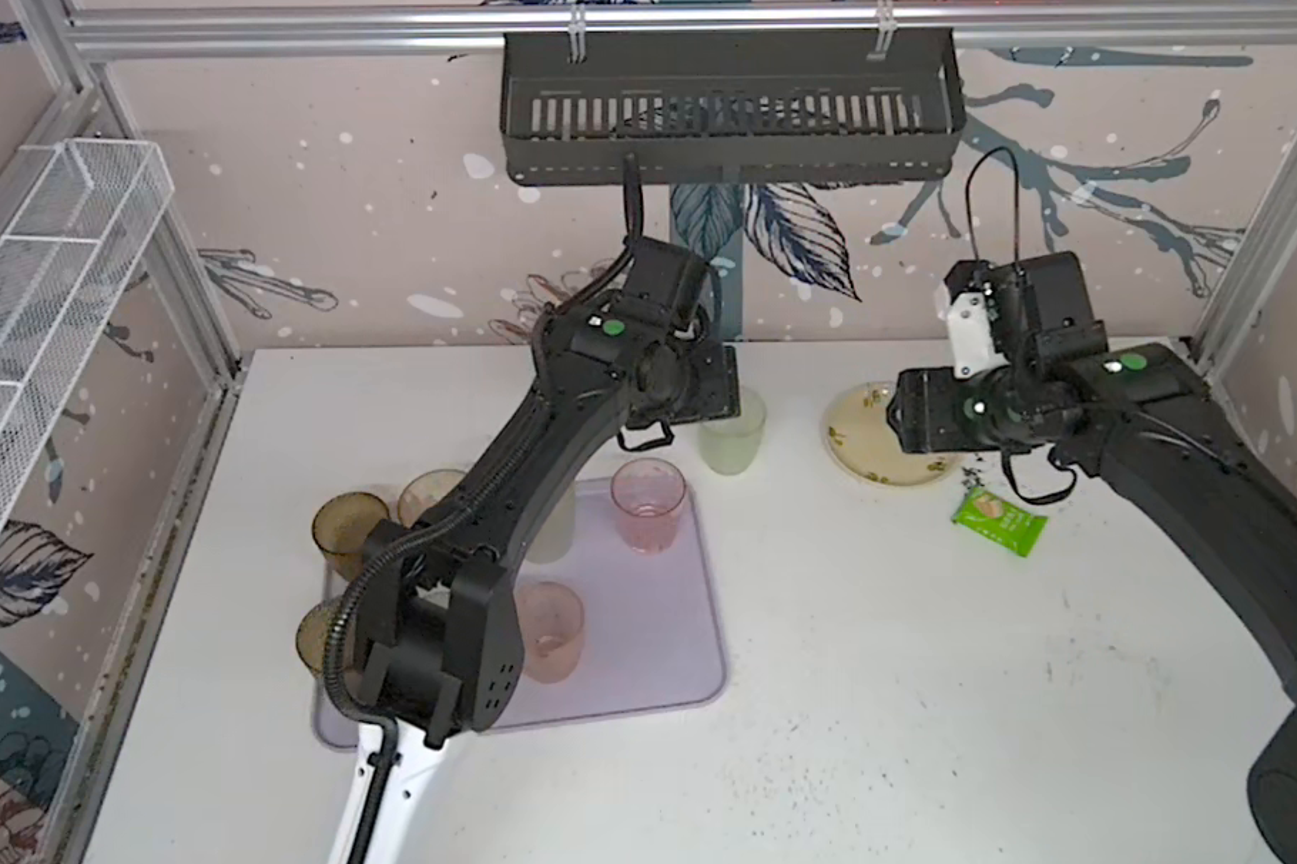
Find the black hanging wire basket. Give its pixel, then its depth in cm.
(579, 107), 95.2 cm
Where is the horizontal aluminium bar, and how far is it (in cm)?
(1088, 16), 92.9 cm
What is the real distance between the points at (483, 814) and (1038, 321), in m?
0.600
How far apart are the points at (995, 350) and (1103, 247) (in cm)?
55.8
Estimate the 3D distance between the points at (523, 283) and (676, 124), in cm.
26.6
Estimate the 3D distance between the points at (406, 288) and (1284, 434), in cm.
99.2
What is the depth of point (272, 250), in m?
1.160
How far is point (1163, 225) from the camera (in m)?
1.149
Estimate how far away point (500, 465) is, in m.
0.661
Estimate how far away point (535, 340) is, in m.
0.739
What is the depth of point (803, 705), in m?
0.946
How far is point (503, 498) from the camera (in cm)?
64.4
